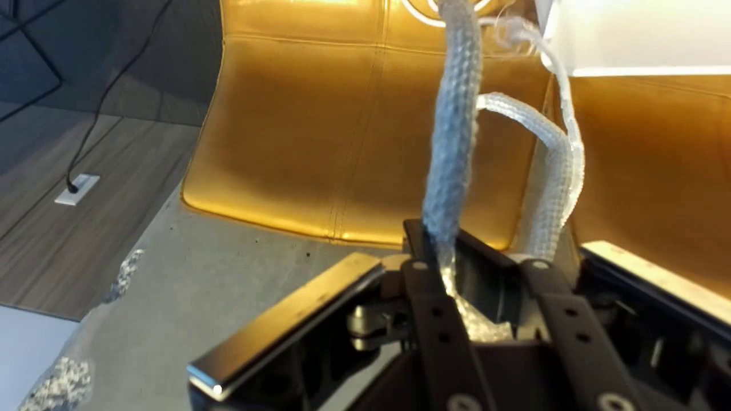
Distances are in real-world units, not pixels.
Q1. Now find how far point (x=505, y=156) is from point (x=106, y=252). Reply in plain English.
A1. That's roughly 135.8 cm.

Q2. Need depth of point (x=156, y=134) from the camera. Reply in plain English.
A2. Close to 171.1 cm.

Q3. Which is nearer in depth, point (x=391, y=283) or point (x=106, y=252)? Reply in plain English.
A3. It looks like point (x=391, y=283) is nearer.

